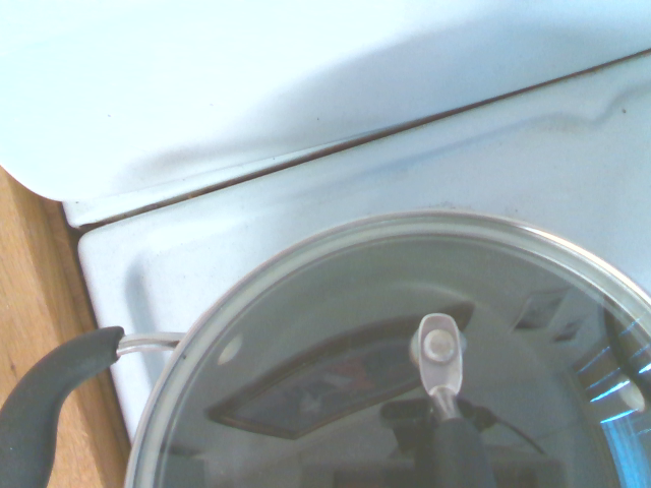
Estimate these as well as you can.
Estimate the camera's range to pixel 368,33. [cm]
22 cm
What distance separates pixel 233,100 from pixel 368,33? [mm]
54 mm
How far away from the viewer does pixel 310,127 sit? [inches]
10 in
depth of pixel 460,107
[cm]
28 cm
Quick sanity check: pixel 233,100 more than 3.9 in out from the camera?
yes
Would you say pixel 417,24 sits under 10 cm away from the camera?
no
